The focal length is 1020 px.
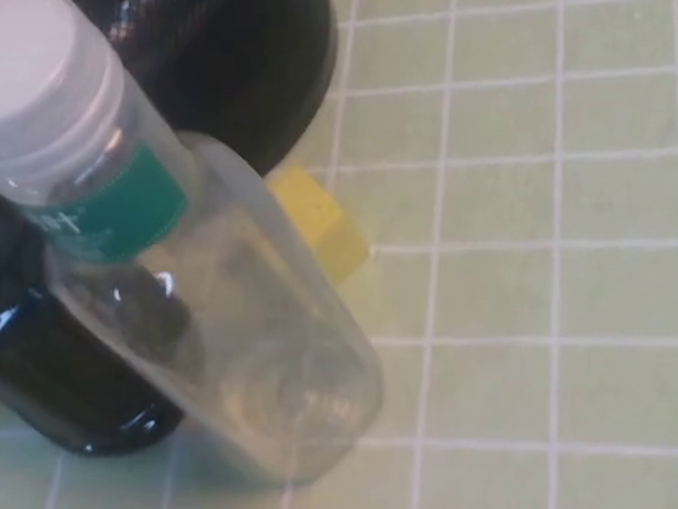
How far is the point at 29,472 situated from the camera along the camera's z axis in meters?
0.432

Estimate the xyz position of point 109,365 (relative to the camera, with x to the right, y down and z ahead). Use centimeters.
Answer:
(-8.0, 3.9, 36.4)

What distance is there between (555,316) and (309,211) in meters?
0.107

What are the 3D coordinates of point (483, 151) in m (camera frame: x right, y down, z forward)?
(0.064, -0.045, 0.451)

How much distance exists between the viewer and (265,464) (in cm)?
36.2

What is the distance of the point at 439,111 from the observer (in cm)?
46.6

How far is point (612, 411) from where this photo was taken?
1.248 feet

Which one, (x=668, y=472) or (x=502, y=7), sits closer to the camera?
(x=668, y=472)

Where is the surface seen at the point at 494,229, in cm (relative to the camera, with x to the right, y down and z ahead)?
(6.6, -1.0, 43.3)

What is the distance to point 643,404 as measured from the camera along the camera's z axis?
0.378 m

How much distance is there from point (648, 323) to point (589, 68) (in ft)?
0.408

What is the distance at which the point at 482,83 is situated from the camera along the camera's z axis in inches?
18.36

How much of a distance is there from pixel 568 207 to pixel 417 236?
6.5 cm

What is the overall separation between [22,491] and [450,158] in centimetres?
22.7

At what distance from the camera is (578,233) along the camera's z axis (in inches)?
16.57

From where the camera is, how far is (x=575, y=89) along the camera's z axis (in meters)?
0.451

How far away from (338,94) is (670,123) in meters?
0.152

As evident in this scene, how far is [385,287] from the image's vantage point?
43.0 centimetres

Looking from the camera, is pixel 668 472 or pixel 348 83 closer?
pixel 668 472

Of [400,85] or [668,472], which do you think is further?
[400,85]

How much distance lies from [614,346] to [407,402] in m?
0.084
